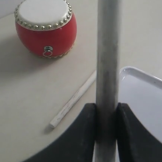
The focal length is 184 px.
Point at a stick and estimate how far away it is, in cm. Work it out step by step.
Location: (107, 42)
Edge pixels: (96, 75), (117, 76)
Size in pixels = √((117 − 96)² + (76 − 75)²) = 21 px
True size ≈ 1.2 cm
Distance from the camera = focal length × true size / size in pixels = 184 × 1.2 / 21 = 10.5 cm
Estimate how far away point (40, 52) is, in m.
0.426
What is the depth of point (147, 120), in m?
0.379
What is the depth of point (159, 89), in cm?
42.7
